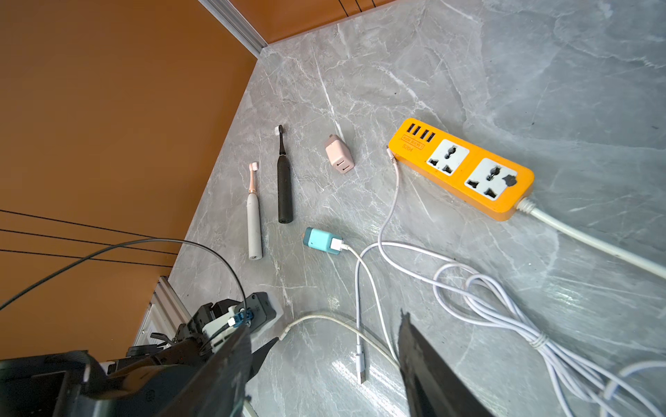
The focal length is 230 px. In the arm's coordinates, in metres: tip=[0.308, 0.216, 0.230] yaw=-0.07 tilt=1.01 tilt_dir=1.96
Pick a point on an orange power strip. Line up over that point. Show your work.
Orange power strip: at (465, 169)
Where the gripper would land: (439, 320)
Gap right in the picture ≈ 0.057 m
Gap up in the picture ≈ 0.143 m
Picture right, in the arm's axes = (cos(yaw), sin(yaw)) = (cos(-0.07), sin(-0.07)) = (0.998, -0.070)
Picture up, in the arm's axes = (-sin(yaw), cos(yaw)) = (0.070, 0.998)
Move = gap right × picture right + gap up × picture up = 0.057 × (0.998, -0.070) + 0.143 × (0.070, 0.998) = (0.067, 0.139) m
Goal = tip + move = (0.308, 0.216) + (0.067, 0.139) = (0.375, 0.355) m
Length of the move = √(0.067² + 0.139²) = 0.154 m
Lined up before the move (within 0.02 m)? 0.154 ≥ 0.02, so no
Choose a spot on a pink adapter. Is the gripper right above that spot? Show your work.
Pink adapter: at (338, 155)
Where the gripper would land: (439, 320)
Gap right in the picture ≈ -0.100 m
Gap up in the picture ≈ 0.215 m
Picture right, in the arm's axes = (cos(yaw), sin(yaw)) = (cos(-0.07), sin(-0.07)) = (0.998, -0.070)
Picture up, in the arm's axes = (-sin(yaw), cos(yaw)) = (0.070, 0.998)
Move = gap right × picture right + gap up × picture up = -0.100 × (0.998, -0.070) + 0.215 × (0.070, 0.998) = (-0.085, 0.222) m
Goal = tip + move = (0.308, 0.216) + (-0.085, 0.222) = (0.223, 0.438) m
Length of the move = √((-0.085)² + 0.222²) = 0.238 m
Lined up (within 0.02 m)? 0.238 ≥ 0.02, so no
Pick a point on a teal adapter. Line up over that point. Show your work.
Teal adapter: at (321, 240)
Where the gripper would land: (439, 320)
Gap right in the picture ≈ -0.140 m
Gap up in the picture ≈ 0.097 m
Picture right, in the arm's axes = (cos(yaw), sin(yaw)) = (cos(-0.07), sin(-0.07)) = (0.998, -0.070)
Picture up, in the arm's axes = (-sin(yaw), cos(yaw)) = (0.070, 0.998)
Move = gap right × picture right + gap up × picture up = -0.140 × (0.998, -0.070) + 0.097 × (0.070, 0.998) = (-0.133, 0.107) m
Goal = tip + move = (0.308, 0.216) + (-0.133, 0.107) = (0.175, 0.323) m
Length of the move = √((-0.133)² + 0.107²) = 0.171 m
Lined up before the move (within 0.02 m)? 0.171 ≥ 0.02, so no
